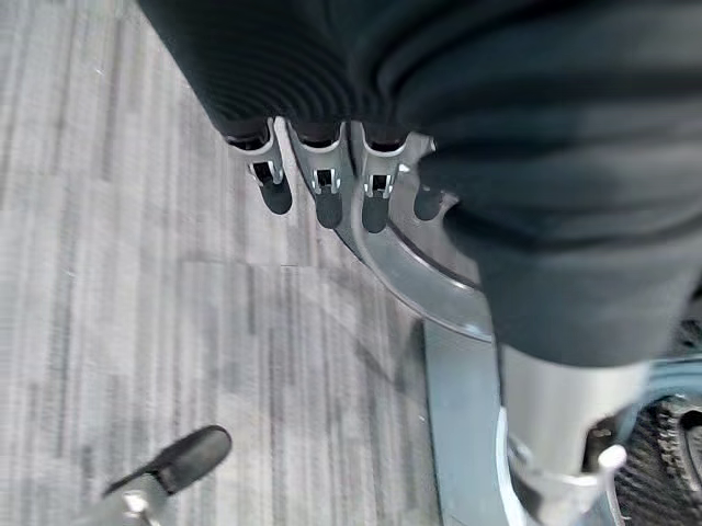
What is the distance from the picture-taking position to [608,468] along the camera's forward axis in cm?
8.0

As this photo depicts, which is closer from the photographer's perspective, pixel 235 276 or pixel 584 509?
pixel 584 509

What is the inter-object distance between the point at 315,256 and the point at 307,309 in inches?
4.01

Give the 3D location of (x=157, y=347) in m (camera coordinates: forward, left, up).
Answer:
(0.517, 0.301, -0.099)

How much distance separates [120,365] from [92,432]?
0.09 meters

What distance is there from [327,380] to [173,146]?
0.48 meters

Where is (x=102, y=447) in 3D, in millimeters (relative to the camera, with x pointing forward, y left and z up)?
(465, 346, -224)

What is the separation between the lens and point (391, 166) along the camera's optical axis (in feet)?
0.48

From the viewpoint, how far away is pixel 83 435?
461mm

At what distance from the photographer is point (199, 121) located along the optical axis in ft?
2.02

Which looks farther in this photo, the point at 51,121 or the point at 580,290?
the point at 51,121

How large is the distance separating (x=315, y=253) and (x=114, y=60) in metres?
0.47

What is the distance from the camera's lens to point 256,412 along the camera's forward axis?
1.810 feet

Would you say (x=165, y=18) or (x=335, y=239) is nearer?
(x=165, y=18)

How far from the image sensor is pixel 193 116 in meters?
0.61

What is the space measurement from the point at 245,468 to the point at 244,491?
3.2 cm

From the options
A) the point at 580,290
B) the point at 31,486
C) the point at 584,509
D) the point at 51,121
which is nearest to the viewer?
the point at 580,290

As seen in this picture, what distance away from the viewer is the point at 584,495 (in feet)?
0.27

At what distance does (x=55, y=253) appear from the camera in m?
0.49

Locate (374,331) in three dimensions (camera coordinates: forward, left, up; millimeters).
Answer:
(664, -32, -96)

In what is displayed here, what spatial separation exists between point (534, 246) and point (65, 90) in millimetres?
755

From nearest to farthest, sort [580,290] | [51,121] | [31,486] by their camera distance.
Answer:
[580,290] → [31,486] → [51,121]

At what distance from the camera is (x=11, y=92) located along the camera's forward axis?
1.690 ft
